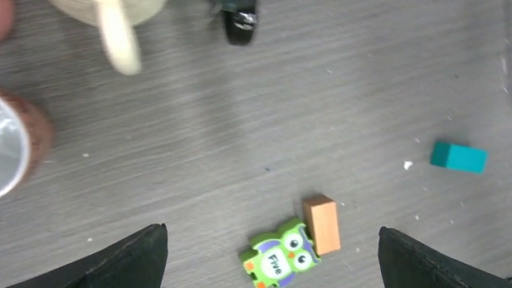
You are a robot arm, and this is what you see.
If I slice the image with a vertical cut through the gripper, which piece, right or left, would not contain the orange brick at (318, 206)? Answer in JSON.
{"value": "left"}
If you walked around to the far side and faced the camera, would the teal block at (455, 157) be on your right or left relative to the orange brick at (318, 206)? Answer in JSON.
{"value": "left"}
